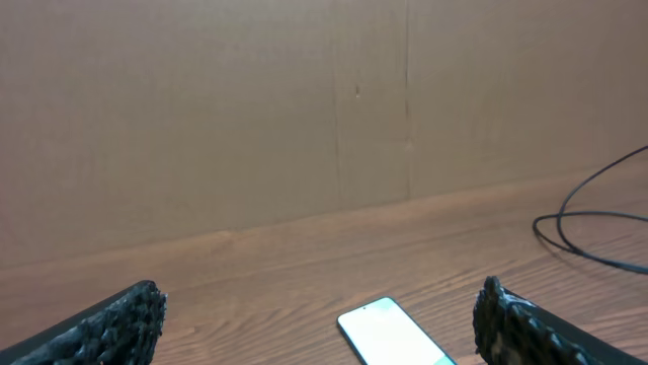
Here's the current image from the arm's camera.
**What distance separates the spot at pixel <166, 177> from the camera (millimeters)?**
Around 586 mm

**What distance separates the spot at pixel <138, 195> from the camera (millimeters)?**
Around 585 mm

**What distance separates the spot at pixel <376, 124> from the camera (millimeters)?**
Around 635 mm

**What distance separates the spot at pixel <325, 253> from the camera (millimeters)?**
Around 524 mm

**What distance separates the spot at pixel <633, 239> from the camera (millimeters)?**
Around 485 mm

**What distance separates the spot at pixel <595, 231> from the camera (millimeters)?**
Around 514 mm

